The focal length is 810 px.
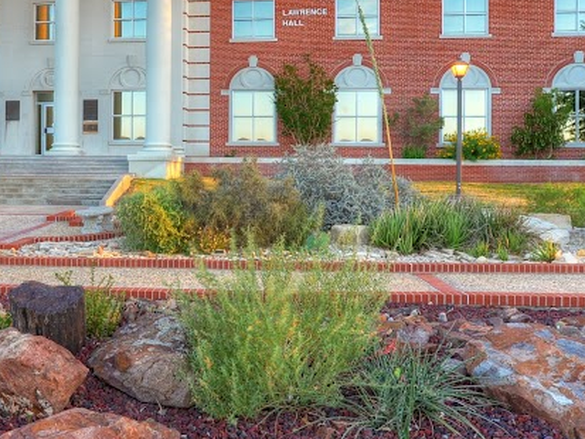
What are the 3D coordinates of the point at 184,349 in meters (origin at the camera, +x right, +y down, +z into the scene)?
(-0.65, 0.78, 4.81)

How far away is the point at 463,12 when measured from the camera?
91.4ft

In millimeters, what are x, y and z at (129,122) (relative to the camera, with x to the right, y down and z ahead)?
(-5715, -3408, 27784)

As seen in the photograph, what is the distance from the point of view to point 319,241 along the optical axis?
6.94m

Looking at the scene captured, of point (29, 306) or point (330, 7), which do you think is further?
point (330, 7)

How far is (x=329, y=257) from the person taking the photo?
7.29 metres

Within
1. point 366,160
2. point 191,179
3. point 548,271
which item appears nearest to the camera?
point 548,271

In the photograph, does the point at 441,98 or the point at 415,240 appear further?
the point at 441,98

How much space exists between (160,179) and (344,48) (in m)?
8.69

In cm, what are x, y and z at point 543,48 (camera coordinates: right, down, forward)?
(789, -550, 2779)

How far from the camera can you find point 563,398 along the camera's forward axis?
451 cm

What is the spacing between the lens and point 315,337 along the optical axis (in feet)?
14.5

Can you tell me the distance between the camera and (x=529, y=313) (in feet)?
23.4

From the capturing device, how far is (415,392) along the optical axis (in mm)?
4461

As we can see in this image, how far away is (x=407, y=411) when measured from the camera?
4.35 metres

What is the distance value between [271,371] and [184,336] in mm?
1030

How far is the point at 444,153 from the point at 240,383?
23405mm

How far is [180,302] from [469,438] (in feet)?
5.82

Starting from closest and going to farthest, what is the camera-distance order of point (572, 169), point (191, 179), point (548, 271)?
point (548, 271)
point (191, 179)
point (572, 169)

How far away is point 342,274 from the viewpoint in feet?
15.7

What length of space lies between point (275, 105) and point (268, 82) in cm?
85

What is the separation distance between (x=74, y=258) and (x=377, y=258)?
3.68 m

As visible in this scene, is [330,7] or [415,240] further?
[330,7]
